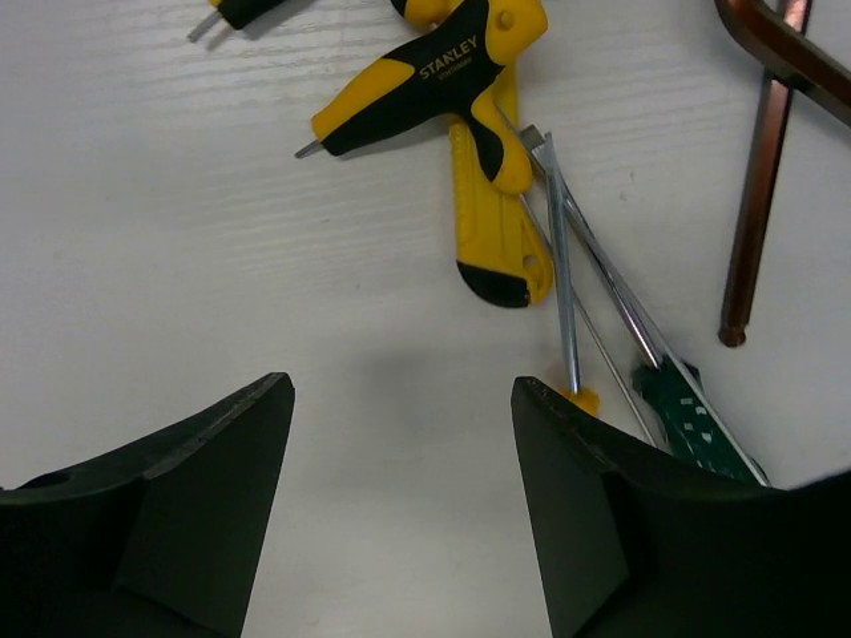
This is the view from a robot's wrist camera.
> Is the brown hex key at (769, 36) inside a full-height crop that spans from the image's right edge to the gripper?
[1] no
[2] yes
2
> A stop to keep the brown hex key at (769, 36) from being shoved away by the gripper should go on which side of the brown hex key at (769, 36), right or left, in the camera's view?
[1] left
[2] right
2
